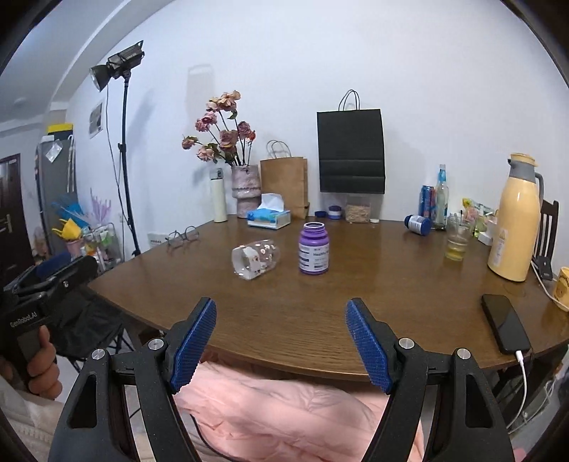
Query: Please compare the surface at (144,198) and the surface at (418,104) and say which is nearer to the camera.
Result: the surface at (418,104)
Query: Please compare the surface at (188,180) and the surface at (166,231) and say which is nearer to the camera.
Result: the surface at (188,180)
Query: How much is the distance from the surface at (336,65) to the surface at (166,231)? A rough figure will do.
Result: 54 in
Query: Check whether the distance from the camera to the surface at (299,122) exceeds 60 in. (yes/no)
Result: no
